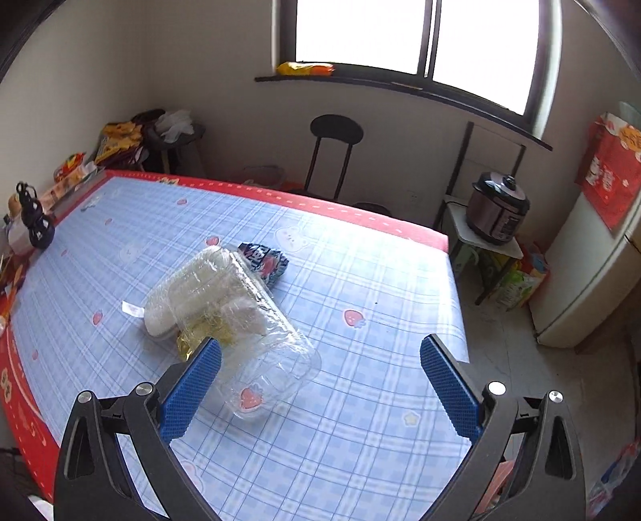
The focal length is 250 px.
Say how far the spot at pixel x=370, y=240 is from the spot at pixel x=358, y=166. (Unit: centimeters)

roughly 93.3 centimeters

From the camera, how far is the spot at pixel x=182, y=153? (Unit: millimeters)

roughly 1190 millimeters

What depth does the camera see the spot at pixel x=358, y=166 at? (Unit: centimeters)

roughly 120.7 centimeters

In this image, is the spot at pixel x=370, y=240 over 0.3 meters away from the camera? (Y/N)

Y

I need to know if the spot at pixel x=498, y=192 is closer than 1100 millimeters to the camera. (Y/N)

Y

